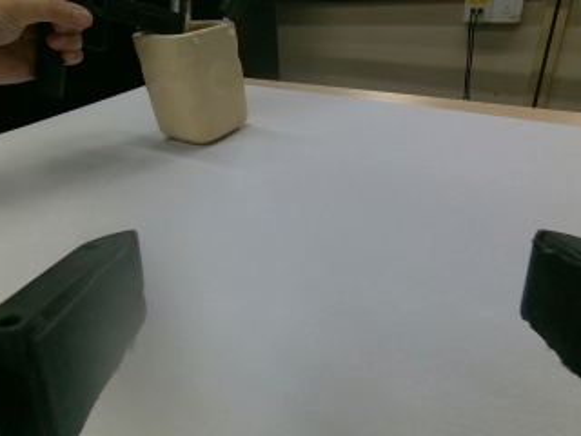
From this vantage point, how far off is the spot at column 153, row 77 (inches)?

Roughly 15.4 inches

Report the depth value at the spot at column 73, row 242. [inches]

Roughly 11.3 inches

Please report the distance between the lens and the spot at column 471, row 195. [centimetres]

Roughly 28.2 centimetres

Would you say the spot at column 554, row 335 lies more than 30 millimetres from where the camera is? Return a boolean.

True

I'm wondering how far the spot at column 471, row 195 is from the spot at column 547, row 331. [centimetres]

Roughly 21.7 centimetres

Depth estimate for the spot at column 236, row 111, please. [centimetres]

Roughly 42.4 centimetres

